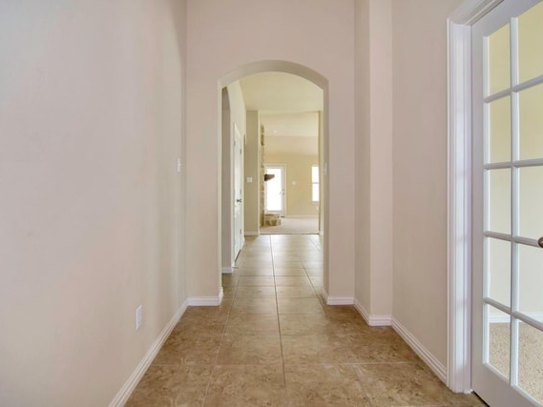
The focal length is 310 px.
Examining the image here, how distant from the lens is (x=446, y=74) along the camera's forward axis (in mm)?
1743

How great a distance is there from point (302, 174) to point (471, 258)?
1189 centimetres

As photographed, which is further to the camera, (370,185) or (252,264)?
(252,264)

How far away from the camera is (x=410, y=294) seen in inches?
86.4

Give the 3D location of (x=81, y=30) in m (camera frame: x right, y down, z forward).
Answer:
(-0.73, -0.67, 1.21)

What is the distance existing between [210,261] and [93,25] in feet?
6.99

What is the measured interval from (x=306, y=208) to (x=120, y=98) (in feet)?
40.5

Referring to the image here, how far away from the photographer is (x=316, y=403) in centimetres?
160

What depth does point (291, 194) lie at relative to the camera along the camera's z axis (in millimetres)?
13499

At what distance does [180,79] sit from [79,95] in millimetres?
1672

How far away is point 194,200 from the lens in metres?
2.96

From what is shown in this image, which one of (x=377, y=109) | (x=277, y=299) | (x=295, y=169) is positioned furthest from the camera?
(x=295, y=169)

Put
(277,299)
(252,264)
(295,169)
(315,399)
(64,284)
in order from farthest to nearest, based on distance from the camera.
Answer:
(295,169) > (252,264) > (277,299) > (315,399) > (64,284)

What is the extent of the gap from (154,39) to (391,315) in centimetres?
267

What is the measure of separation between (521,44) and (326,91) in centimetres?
177

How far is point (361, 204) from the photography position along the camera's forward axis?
2748mm

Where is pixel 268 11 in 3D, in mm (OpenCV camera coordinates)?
(-27, -1783, 2914)

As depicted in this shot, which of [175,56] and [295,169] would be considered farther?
[295,169]

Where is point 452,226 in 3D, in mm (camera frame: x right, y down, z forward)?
(976, 124, 1694)

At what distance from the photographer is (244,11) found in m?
2.90

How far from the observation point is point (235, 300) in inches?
123

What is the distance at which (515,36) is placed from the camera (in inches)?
54.3

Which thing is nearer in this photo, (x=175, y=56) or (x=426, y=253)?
(x=426, y=253)
